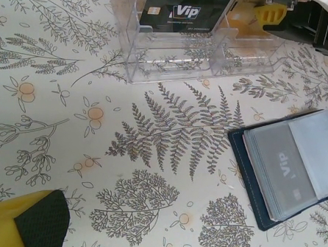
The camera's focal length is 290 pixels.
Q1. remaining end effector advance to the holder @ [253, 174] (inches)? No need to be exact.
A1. 6 in

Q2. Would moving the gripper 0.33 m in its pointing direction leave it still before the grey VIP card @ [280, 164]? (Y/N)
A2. N

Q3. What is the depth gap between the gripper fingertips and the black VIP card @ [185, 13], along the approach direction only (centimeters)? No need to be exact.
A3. 22 cm

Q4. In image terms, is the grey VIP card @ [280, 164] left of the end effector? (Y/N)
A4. N

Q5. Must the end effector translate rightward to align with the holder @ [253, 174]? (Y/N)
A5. Y

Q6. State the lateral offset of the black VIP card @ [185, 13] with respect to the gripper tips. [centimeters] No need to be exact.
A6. 2 cm to the left

